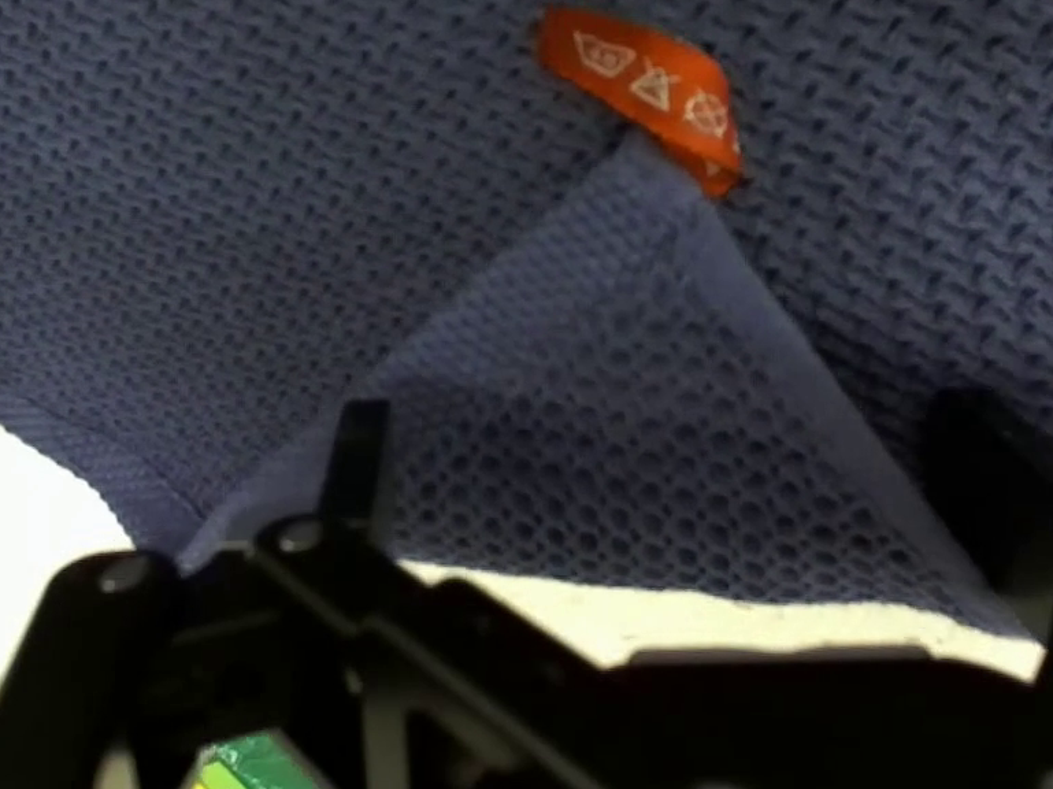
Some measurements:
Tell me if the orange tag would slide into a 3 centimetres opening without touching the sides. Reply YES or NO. YES
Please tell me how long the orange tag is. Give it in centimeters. Approximately 3.4 centimetres.
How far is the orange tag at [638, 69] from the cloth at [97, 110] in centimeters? Somewhere around 10.4 centimetres.
